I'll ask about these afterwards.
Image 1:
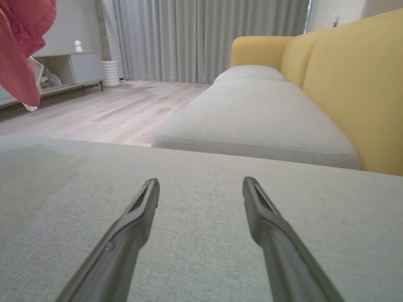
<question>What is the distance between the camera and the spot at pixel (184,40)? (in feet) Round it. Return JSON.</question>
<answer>{"answer_ft": 11}</answer>
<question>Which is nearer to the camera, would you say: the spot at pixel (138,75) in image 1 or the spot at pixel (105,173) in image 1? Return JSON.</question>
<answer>{"answer": "spot at pixel (105,173) in image 1"}</answer>
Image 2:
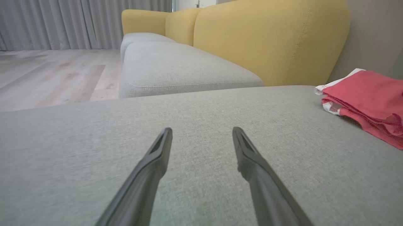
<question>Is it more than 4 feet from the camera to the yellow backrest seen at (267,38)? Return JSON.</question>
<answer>{"answer": false}</answer>
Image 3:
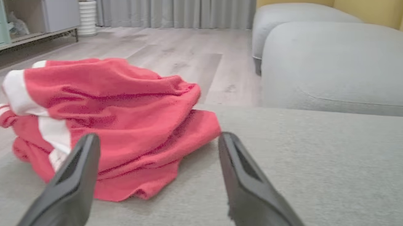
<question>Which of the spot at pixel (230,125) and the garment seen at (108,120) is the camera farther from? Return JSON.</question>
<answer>{"answer": "spot at pixel (230,125)"}</answer>
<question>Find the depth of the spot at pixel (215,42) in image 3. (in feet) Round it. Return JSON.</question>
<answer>{"answer_ft": 10}</answer>
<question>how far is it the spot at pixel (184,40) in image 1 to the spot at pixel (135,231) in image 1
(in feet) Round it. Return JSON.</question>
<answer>{"answer_ft": 12}</answer>
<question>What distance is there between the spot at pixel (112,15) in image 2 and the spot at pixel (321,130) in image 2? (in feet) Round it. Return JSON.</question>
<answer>{"answer_ft": 12}</answer>
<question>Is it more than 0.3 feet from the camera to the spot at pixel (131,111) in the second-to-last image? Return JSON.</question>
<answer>{"answer": true}</answer>
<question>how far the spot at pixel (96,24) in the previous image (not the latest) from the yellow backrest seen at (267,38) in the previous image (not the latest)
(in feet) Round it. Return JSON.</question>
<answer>{"answer_ft": 11}</answer>
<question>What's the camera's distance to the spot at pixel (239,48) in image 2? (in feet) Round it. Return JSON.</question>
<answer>{"answer_ft": 3}</answer>
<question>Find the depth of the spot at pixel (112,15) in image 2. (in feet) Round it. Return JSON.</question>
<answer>{"answer_ft": 9}</answer>
